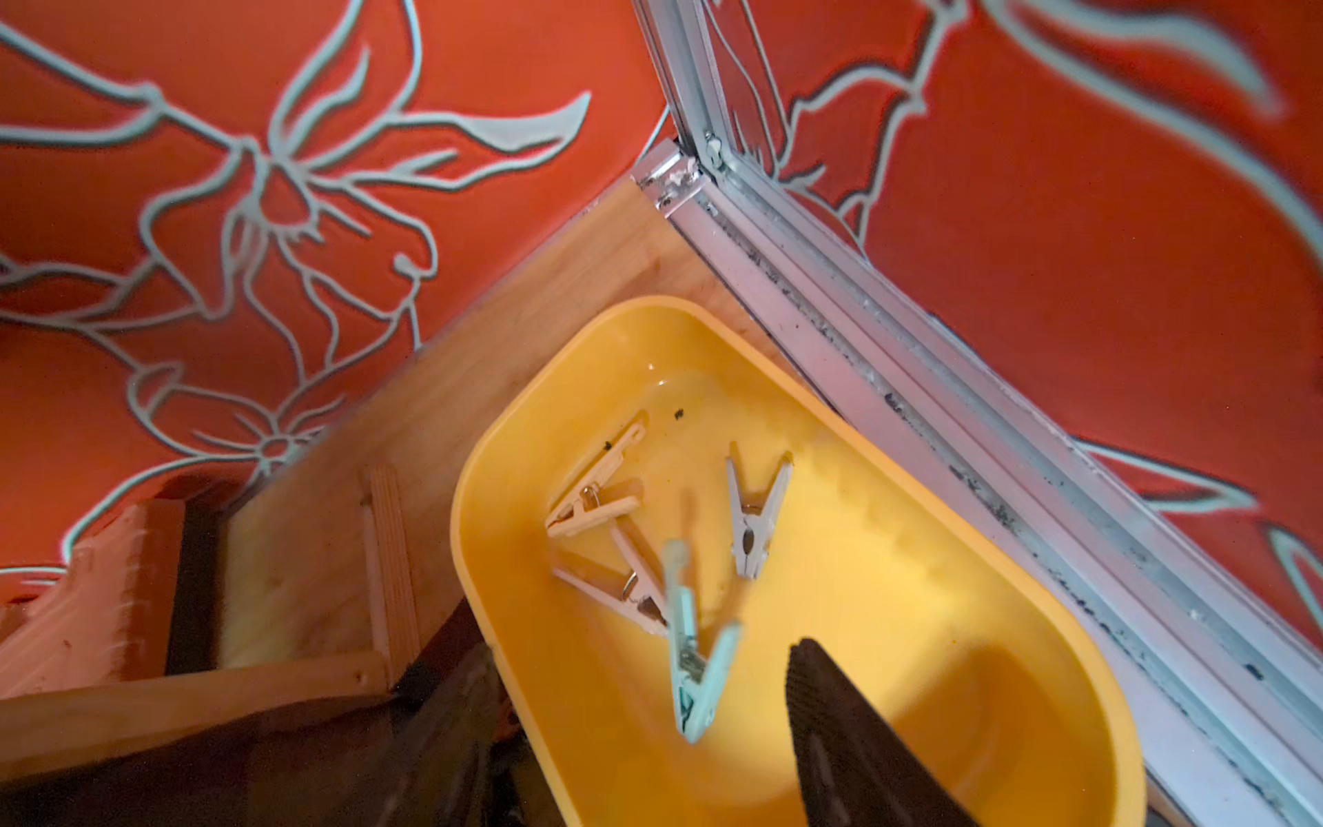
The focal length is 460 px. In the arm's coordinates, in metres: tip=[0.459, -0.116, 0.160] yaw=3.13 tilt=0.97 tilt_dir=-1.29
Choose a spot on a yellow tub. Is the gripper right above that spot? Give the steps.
Yellow tub: at (931, 608)
Going straight down, the gripper lands at: (769, 655)
Offset right in the image ≈ 0.068 m
Offset up in the image ≈ 0.017 m
Image right, in the arm's axes = (cos(yaw), sin(yaw)) = (cos(3.13), sin(3.13)) = (-1.000, 0.012)
Image up, in the arm's axes = (-sin(yaw), cos(yaw)) = (-0.012, -1.000)
Move = offset right * image right + offset up * image up = 0.068 * (-1.000, 0.012) + 0.017 * (-0.012, -1.000) = (-0.068, -0.016) m
Goal = tip + move = (0.459, -0.116) + (-0.068, -0.016) = (0.391, -0.132) m
Distance to move = sqrt((-0.068)^2 + (-0.016)^2) = 0.070 m
Lined up (within 0.02 m)? 0.070 >= 0.02, so no
